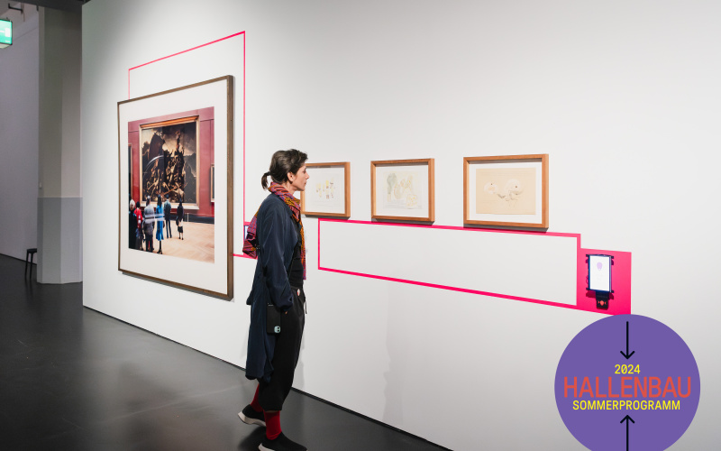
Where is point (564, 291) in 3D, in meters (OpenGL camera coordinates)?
(1.04, -0.34, -2.85)

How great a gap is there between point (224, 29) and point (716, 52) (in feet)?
13.0

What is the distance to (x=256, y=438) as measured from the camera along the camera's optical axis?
11.5ft

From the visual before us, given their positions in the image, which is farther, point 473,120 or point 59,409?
point 59,409

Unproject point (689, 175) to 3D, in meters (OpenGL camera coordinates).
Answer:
(1.44, 0.22, -2.45)

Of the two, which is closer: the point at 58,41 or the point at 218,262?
the point at 218,262

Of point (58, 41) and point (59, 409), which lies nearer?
point (59, 409)

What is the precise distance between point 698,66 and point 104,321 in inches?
254

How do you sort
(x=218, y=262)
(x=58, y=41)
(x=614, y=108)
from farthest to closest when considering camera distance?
(x=58, y=41), (x=218, y=262), (x=614, y=108)

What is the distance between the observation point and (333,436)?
3.53 metres

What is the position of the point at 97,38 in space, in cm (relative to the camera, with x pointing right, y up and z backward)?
(-330, 235, -700)

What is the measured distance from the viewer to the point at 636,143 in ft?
8.48

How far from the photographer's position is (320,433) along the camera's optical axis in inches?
140

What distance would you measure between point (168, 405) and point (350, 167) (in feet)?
7.09

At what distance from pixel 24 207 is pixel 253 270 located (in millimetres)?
8960

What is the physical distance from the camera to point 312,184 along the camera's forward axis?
421cm

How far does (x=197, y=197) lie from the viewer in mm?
5395

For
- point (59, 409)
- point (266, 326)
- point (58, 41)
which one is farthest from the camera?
point (58, 41)

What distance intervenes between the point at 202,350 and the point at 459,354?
9.76 ft

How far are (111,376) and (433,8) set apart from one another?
3841mm

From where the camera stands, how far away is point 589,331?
2.76m

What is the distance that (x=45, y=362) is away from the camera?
5008mm

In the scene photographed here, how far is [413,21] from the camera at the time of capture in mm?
3500
